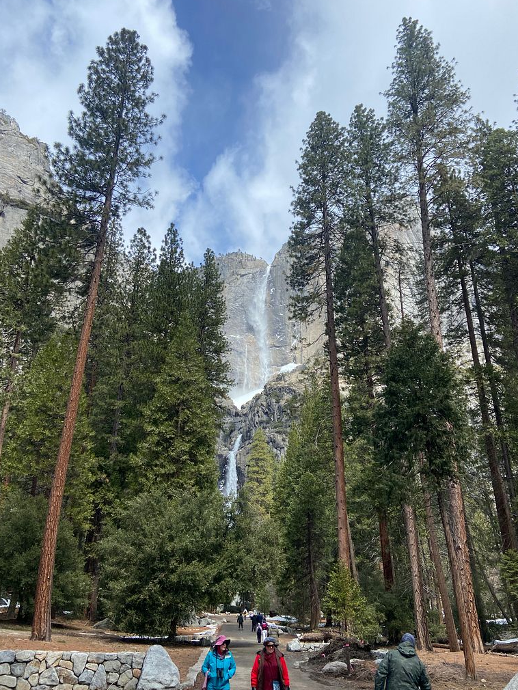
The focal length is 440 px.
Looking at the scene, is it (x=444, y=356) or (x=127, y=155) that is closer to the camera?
(x=444, y=356)

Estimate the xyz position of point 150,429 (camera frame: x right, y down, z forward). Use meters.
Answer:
(-5.06, 3.91, 20.77)

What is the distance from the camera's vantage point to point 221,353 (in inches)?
1086

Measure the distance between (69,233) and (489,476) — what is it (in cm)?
1949

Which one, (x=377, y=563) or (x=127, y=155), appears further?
(x=377, y=563)

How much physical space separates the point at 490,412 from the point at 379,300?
6.78m

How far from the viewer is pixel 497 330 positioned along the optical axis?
61.0ft

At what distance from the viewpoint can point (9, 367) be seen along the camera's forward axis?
1671cm

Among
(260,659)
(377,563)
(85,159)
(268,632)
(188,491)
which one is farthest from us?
(377,563)

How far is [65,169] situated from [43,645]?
45.4 ft

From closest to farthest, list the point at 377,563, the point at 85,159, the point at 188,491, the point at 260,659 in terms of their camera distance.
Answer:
the point at 260,659 → the point at 85,159 → the point at 188,491 → the point at 377,563

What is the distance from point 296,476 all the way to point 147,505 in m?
13.8

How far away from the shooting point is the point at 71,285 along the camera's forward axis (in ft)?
64.9

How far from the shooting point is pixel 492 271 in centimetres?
1907

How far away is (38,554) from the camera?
16.5 m

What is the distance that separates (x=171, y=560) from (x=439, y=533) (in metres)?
18.4

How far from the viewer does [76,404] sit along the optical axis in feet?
45.3

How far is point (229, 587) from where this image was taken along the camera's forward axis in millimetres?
16365

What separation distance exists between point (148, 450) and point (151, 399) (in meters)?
4.39

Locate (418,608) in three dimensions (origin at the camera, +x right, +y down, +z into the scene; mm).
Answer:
(5231, 8629, 14687)

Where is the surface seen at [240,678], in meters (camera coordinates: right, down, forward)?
(-0.44, 8.13, 10.99)

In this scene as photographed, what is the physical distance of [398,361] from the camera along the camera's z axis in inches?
433

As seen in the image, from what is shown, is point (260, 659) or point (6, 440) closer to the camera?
point (260, 659)
